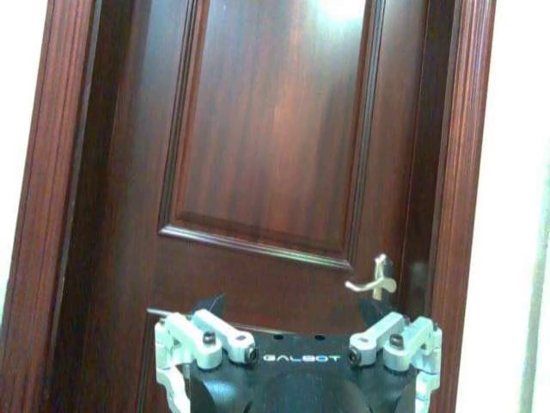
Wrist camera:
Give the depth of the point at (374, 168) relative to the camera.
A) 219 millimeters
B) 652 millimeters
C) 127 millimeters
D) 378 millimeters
B
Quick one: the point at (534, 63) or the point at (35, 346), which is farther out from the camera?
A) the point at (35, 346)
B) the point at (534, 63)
B
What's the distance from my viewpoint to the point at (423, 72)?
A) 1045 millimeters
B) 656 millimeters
B
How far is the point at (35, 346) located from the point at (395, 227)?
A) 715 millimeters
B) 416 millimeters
A
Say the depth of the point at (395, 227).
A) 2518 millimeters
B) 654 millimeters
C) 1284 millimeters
B
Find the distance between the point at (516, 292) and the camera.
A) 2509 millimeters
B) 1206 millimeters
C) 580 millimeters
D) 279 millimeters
C
